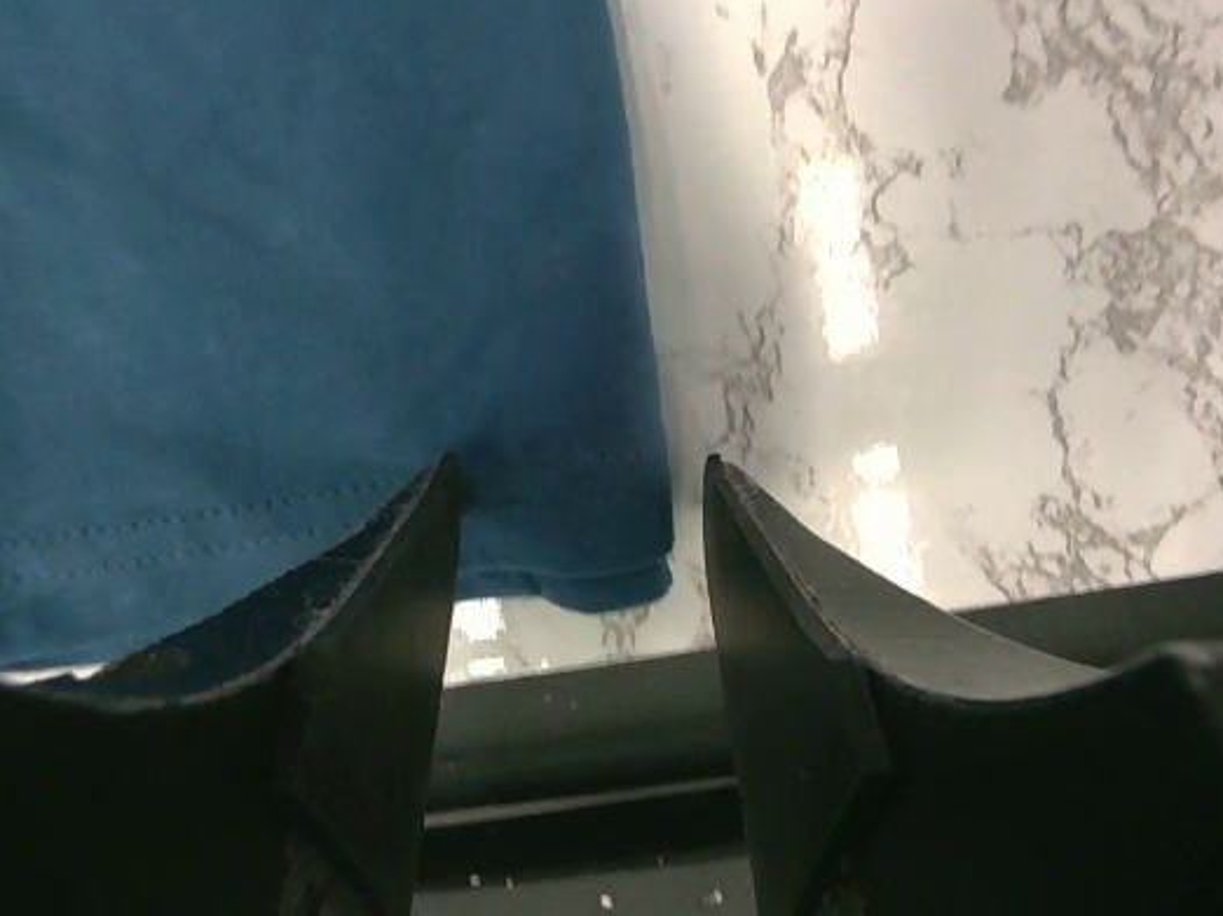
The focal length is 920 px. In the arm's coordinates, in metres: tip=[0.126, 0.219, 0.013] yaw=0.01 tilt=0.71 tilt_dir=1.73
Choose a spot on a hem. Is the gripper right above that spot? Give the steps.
Hem: at (551, 542)
Going straight down, the gripper lands at: (581, 483)
Gap right in the image ≈ -0.004 m
Gap up in the image ≈ -0.009 m
Image right, in the arm's axes = (cos(yaw), sin(yaw)) = (cos(0.01), sin(0.01)) = (1.000, 0.010)
Image up, in the arm's axes = (-sin(yaw), cos(yaw)) = (-0.010, 1.000)
Move = gap right * image right + gap up * image up = -0.004 * (1.000, 0.010) + (-0.009) * (-0.010, 1.000) = (-0.004, -0.009) m
New position = tip + move = (0.126, 0.219) + (-0.004, -0.009) = (0.122, 0.210) m
Length of the move = sqrt((-0.004)^2 + (-0.009)^2) = 0.010 m
Lined up (within 0.02 m)? 0.010 < 0.02, so yes
